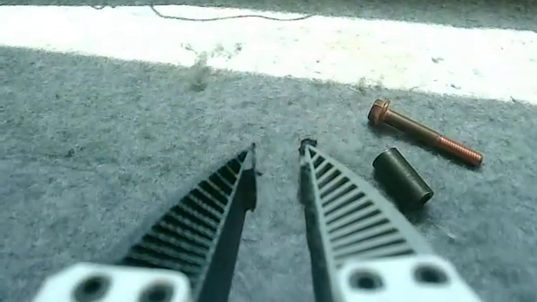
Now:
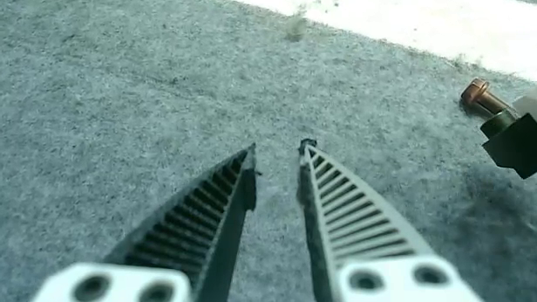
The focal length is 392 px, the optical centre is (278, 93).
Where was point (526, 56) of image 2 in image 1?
[422, 71]
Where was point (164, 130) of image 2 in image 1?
[59, 210]
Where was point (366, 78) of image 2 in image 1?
[275, 116]
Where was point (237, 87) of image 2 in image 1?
[141, 148]
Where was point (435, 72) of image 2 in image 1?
[341, 99]
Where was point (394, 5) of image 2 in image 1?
[295, 42]
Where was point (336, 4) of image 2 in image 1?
[238, 48]
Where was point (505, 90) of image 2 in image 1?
[407, 105]
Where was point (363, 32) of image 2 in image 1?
[268, 72]
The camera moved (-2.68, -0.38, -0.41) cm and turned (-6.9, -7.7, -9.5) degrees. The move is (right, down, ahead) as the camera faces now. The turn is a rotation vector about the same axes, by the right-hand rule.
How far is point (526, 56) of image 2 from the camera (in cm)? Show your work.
Match in image 1: (422, 71)
Lens distortion: small
Without the rotation = (422, 71) rotated by (6.9, 7.7, 9.5) degrees = (493, 51)
Disparity in x = 493 - 526 = -33 px
Pixels from centre = 493 - 278 = 215 px
Depth = (focal length · move right - pixels from centre · move ahead) / disparity = (392 · (-2.68) - 215 · (-0.41)) / (-33) = (-1050.56 - (-88.15)) / (-33) = -962.41 / (-33) = 29.2 cm
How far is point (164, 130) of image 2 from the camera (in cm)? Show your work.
Match in image 1: (59, 210)
Lens distortion: small
Without the rotation = (59, 210) rotated by (6.9, 7.7, 9.5) degrees = (117, 125)
Disparity in x = 117 - 164 = -47 px
Pixels from centre = 117 - 278 = -161 px
Depth = (focal length · move right - pixels from centre · move ahead) / disparity = (392 · (-2.68) - (-161) · (-0.41)) / (-47) = (-1050.56 - 66.01) / (-47) = -1116.57 / (-47) = 23.8 cm
